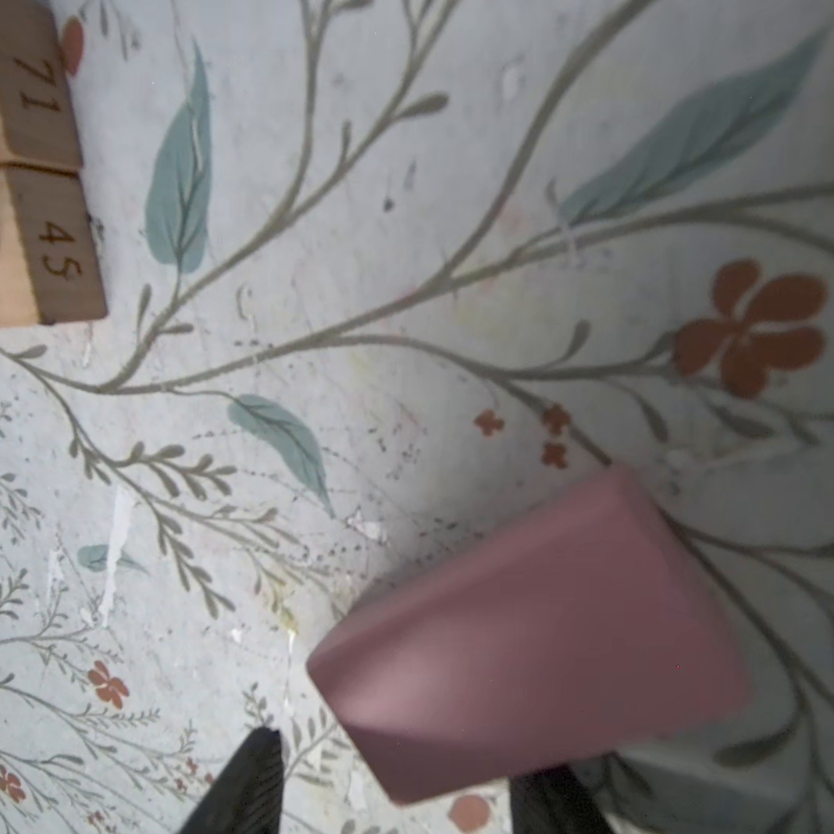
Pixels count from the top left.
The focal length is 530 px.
**Question:** To aim straight at the pink block at (528, 641), how far up or down in the tool frame should the gripper travel in centimeters?
**Answer:** up by 3.4 cm

**Question:** Is the pink block at (528, 641) positioned to the left or right of the gripper in this frame?
**Answer:** right

